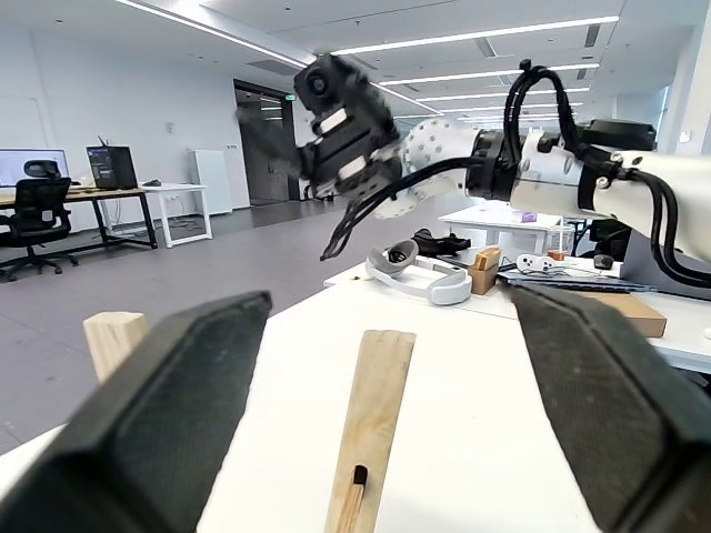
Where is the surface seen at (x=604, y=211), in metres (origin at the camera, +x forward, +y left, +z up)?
(0.292, -0.197, 0.062)

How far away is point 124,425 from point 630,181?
0.341 meters

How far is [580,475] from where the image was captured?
68mm

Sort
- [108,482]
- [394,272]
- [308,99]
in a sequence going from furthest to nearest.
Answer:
[394,272] > [308,99] > [108,482]

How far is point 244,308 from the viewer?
8.3cm

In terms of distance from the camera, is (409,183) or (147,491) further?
(409,183)

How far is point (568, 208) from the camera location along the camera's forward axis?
0.309 meters

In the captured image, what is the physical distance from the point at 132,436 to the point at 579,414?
0.079 metres

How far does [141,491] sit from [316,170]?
9.60 inches

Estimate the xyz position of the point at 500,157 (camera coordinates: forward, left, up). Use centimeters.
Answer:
(30.8, -11.3, 11.6)

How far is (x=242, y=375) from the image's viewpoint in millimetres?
81

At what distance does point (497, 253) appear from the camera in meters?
0.892

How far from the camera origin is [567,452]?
0.073 meters

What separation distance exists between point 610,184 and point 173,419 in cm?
33.3

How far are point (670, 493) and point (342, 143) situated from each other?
258mm

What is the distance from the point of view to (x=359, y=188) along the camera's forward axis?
0.924 ft

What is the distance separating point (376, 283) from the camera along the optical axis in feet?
3.027

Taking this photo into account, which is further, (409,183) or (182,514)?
(409,183)

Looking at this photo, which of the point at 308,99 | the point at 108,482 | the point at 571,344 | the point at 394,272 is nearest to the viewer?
the point at 108,482

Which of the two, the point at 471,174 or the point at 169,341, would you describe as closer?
the point at 169,341

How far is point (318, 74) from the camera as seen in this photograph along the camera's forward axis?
0.255 m

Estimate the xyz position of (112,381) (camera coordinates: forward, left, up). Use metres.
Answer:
(0.055, 0.043, -0.016)
